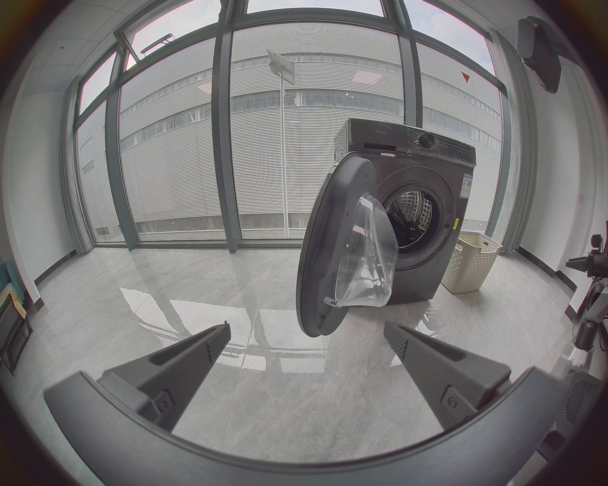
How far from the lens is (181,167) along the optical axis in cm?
116.7

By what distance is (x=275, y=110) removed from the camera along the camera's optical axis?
3.335 ft

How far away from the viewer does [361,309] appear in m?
0.785

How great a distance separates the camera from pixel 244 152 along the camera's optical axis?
116.0 cm

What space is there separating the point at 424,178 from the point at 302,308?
2.095 feet

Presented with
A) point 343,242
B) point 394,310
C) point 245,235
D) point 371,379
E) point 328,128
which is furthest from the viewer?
point 245,235

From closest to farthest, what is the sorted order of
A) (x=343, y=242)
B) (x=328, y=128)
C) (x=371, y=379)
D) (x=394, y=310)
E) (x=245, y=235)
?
(x=343, y=242) → (x=371, y=379) → (x=394, y=310) → (x=328, y=128) → (x=245, y=235)

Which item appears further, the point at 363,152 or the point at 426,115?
the point at 426,115

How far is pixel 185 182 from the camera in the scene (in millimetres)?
1230

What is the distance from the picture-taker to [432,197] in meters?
0.547

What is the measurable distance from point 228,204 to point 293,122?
0.804 meters

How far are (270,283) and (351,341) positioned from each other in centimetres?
58.5

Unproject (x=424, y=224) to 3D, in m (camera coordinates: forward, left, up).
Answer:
(0.685, -0.590, 0.089)

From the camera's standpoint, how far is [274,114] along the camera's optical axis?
3.379 ft

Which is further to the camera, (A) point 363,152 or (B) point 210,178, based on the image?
(B) point 210,178

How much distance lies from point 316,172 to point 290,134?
35.1 centimetres

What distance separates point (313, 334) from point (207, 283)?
3.139 ft

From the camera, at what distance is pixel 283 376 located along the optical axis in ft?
1.614

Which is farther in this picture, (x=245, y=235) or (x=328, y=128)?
(x=245, y=235)

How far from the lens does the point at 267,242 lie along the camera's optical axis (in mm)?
1448

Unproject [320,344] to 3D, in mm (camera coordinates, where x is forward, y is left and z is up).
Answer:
(621, -73, -431)

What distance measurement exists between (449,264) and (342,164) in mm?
1072

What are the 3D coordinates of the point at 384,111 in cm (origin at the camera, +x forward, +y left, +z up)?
(98.9, -63.7, 102.4)
